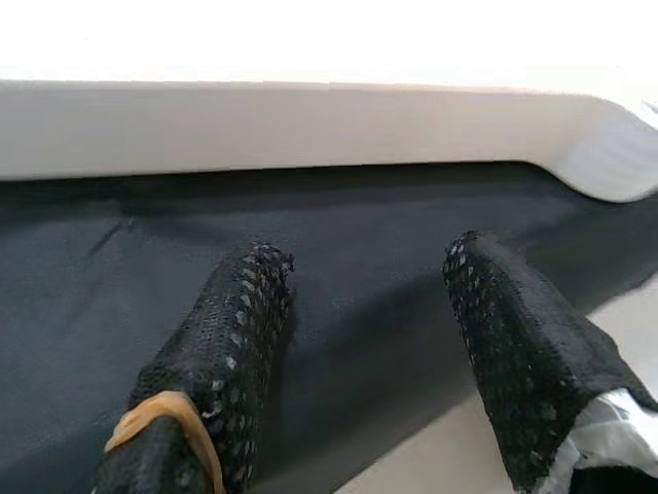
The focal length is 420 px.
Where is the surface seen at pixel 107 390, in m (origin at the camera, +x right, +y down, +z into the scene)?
(-0.050, 0.034, 0.093)

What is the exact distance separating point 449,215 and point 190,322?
109 mm

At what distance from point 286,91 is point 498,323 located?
0.075 m

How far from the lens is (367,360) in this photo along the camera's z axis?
0.375 feet

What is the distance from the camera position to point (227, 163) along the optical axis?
122 mm

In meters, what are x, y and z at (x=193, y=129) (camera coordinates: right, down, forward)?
(-0.036, -0.029, 0.109)

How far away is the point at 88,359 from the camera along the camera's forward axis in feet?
0.322

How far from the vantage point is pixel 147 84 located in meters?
0.096

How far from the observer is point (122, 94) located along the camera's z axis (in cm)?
9.6

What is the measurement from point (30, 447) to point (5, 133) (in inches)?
2.77

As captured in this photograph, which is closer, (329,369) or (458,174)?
(329,369)

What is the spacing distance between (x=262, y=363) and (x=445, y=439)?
0.266 feet

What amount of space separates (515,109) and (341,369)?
0.328 ft

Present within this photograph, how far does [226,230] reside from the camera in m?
0.129

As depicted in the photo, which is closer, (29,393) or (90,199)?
(29,393)

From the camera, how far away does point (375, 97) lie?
0.377ft

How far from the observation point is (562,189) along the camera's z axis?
17.1cm

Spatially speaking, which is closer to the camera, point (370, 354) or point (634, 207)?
point (370, 354)

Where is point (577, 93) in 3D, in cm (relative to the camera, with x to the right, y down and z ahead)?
(8.3, -4.9, 13.9)

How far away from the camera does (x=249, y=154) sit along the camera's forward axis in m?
0.122

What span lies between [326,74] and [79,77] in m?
0.058
